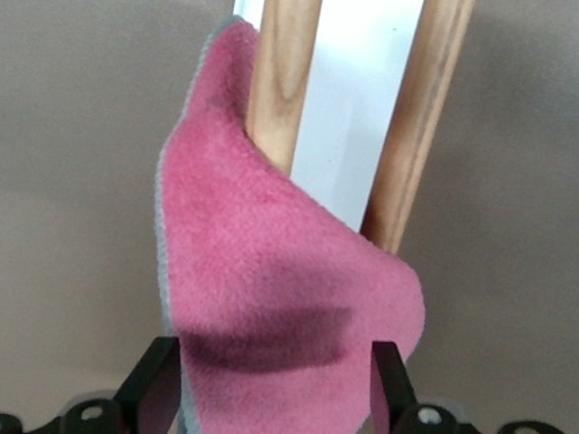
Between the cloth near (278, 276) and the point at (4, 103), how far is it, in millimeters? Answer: About 210 mm.
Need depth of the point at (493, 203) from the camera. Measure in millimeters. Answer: About 278 mm.
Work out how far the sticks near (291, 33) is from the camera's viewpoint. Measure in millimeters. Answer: About 130 mm.
